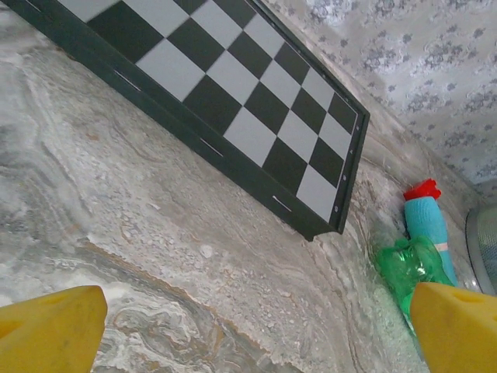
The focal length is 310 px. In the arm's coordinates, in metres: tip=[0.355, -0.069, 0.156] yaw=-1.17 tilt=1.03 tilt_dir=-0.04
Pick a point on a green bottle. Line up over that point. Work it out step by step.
Green bottle: at (409, 263)
Spot straight below the gripper: (133, 315)
Offset right in the picture ≈ 0.259 m
Offset up in the picture ≈ 0.053 m
Picture right, in the arm's axes = (cos(yaw), sin(yaw)) = (cos(-1.17), sin(-1.17)) = (0.390, -0.921)
Picture up, in the arm's axes = (-sin(yaw), cos(yaw)) = (0.921, 0.390)
Move = offset right * picture right + offset up * picture up = 0.259 * (0.390, -0.921) + 0.053 * (0.921, 0.390) = (0.150, -0.218) m
Target = tip + move = (0.355, -0.069) + (0.150, -0.218) = (0.505, -0.287) m
Distance to move = sqrt(0.150^2 + (-0.218)^2) = 0.265 m
Lined up before the move (within 0.02 m)? 0.265 >= 0.02, so no
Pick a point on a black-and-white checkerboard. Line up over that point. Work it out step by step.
Black-and-white checkerboard: at (214, 54)
Spot straight below the gripper: (133, 315)
Offset right in the picture ≈ 0.023 m
Offset up in the picture ≈ 0.204 m
Picture right, in the arm's axes = (cos(yaw), sin(yaw)) = (cos(-1.17), sin(-1.17)) = (0.390, -0.921)
Picture up, in the arm's axes = (-sin(yaw), cos(yaw)) = (0.921, 0.390)
Move = offset right * picture right + offset up * picture up = 0.023 * (0.390, -0.921) + 0.204 * (0.921, 0.390) = (0.197, 0.058) m
Target = tip + move = (0.355, -0.069) + (0.197, 0.058) = (0.552, -0.011) m
Distance to move = sqrt(0.197^2 + 0.058^2) = 0.205 m
Lined up before the move (within 0.02 m)? 0.205 >= 0.02, so no
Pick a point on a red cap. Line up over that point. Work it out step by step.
Red cap: at (427, 188)
Spot straight below the gripper: (133, 315)
Offset right in the picture ≈ 0.379 m
Offset up in the picture ≈ 0.176 m
Picture right, in the arm's axes = (cos(yaw), sin(yaw)) = (cos(-1.17), sin(-1.17)) = (0.390, -0.921)
Picture up, in the arm's axes = (-sin(yaw), cos(yaw)) = (0.921, 0.390)
Move = offset right * picture right + offset up * picture up = 0.379 * (0.390, -0.921) + 0.176 * (0.921, 0.390) = (0.310, -0.280) m
Target = tip + move = (0.355, -0.069) + (0.310, -0.280) = (0.665, -0.349) m
Distance to move = sqrt(0.310^2 + (-0.280)^2) = 0.418 m
Lined up before the move (within 0.02 m)? 0.418 >= 0.02, so no
